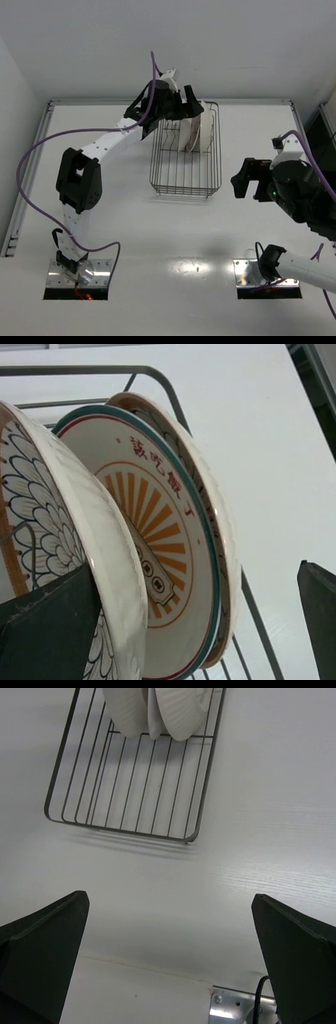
(1) My fingers vs the plates located at x=149, y=552: how far apart, left to right?
Solution: Left: 38 mm
(2) Along the approach direction, how far must the gripper still advance to reach the plates located at x=149, y=552?
Solution: 61 mm
